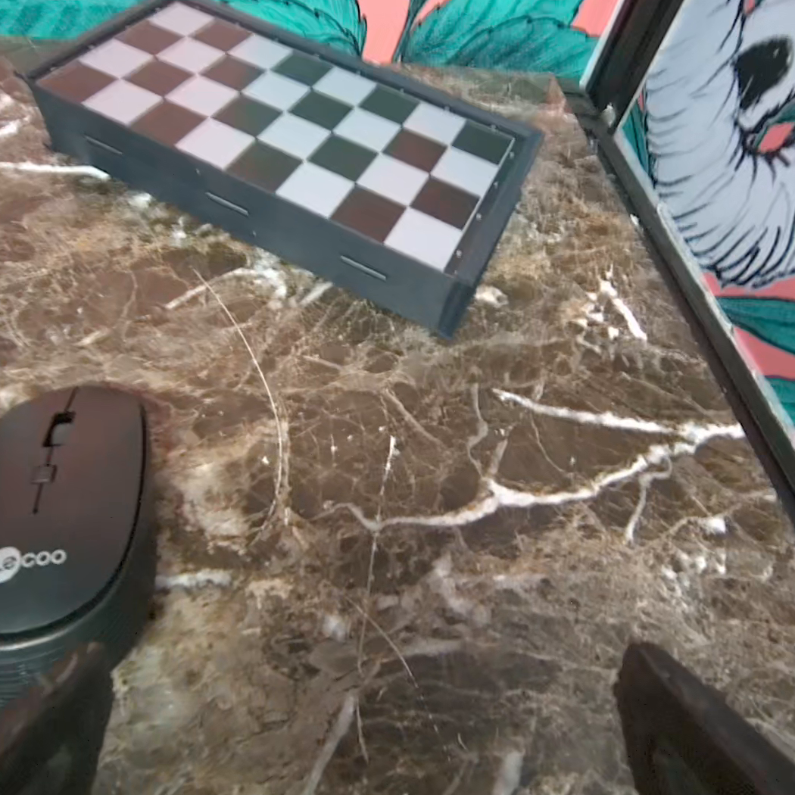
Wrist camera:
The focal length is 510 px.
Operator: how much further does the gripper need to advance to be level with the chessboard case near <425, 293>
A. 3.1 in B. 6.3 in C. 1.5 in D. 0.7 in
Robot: B
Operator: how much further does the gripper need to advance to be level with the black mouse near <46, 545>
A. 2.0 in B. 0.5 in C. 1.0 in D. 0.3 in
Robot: A
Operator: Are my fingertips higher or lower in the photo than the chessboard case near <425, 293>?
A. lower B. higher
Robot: A
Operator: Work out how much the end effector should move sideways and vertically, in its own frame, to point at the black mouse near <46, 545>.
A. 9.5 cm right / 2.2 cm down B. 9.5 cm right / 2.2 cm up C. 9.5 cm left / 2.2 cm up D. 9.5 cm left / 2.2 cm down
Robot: D
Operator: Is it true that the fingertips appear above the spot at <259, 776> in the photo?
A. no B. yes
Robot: B
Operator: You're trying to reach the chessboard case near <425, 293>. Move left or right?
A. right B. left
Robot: A
